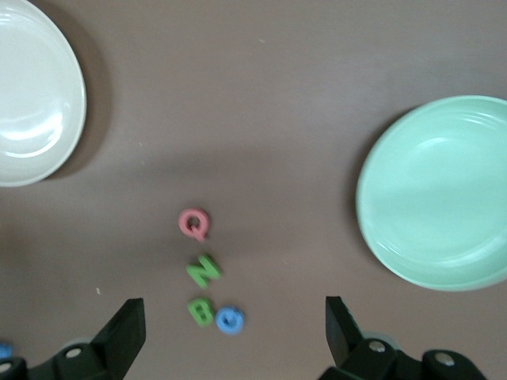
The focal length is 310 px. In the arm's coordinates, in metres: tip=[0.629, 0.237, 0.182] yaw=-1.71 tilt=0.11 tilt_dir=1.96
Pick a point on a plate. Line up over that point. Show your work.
Plate: at (432, 194)
Going straight down, the gripper lands at: (259, 215)
Gap right in the picture ≈ 0.185 m
Gap up in the picture ≈ 0.025 m
Picture right, in the arm's axes = (cos(yaw), sin(yaw)) = (cos(-1.71), sin(-1.71)) = (-0.139, -0.990)
Picture up, in the arm's axes = (-sin(yaw), cos(yaw)) = (0.990, -0.139)
Move = gap right · picture right + gap up · picture up = 0.185 · (-0.139, -0.990) + 0.025 · (0.990, -0.139) = (-0.001, -0.187) m
Goal = tip + move = (0.629, 0.237) + (-0.001, -0.187) = (0.628, 0.050) m
Distance to move = √((-0.001)² + (-0.187)²) = 0.187 m
Lined up already (within 0.02 m)? 0.187 ≥ 0.02, so no
